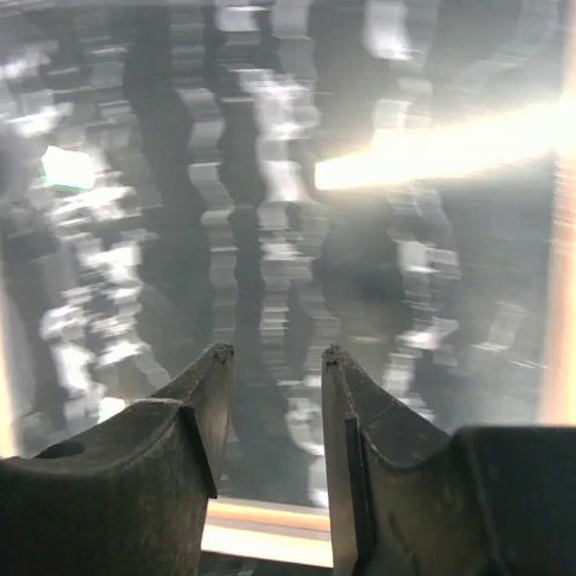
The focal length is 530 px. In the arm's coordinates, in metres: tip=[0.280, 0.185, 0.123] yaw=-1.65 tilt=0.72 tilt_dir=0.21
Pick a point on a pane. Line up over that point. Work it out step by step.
Pane: pixel (202, 228)
Going straight down, the gripper lands at: (337, 289)
Offset right in the image: about -0.068 m
Offset up in the image: about 0.030 m
Image right, in the arm's axes = (cos(yaw), sin(yaw)) = (cos(-1.65), sin(-1.65)) = (-0.079, -0.997)
Image up, in the arm's axes = (-sin(yaw), cos(yaw)) = (0.997, -0.079)
Move = offset right * image right + offset up * image up = -0.068 * (-0.079, -0.997) + 0.030 * (0.997, -0.079) = (0.035, 0.065) m
Goal = tip + move = (0.280, 0.185) + (0.035, 0.065) = (0.315, 0.250) m
Length of the move = sqrt(0.035^2 + 0.065^2) = 0.074 m
Already lined up (within 0.02 m)? 0.074 >= 0.02, so no
